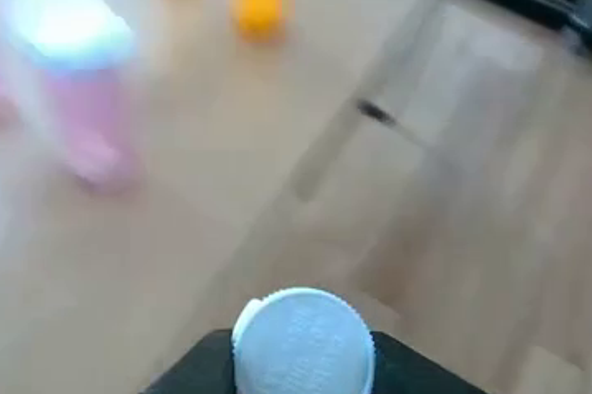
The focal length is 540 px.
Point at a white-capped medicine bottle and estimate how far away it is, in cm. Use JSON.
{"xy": [302, 365], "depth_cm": 9.1}
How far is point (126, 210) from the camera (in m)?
0.189
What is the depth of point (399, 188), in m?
0.399
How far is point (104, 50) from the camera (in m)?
0.145
